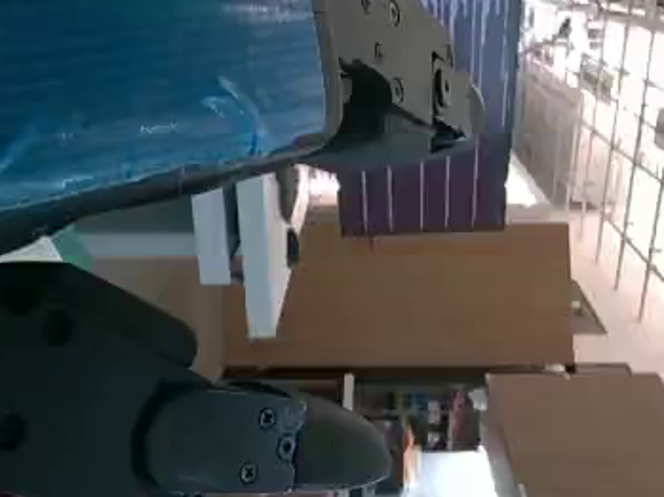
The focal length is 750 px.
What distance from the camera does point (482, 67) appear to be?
1555 millimetres

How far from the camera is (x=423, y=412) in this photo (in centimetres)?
346.0

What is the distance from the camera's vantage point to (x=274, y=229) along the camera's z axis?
1.57 m

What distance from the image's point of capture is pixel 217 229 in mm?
1477

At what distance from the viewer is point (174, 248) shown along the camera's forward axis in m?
1.85
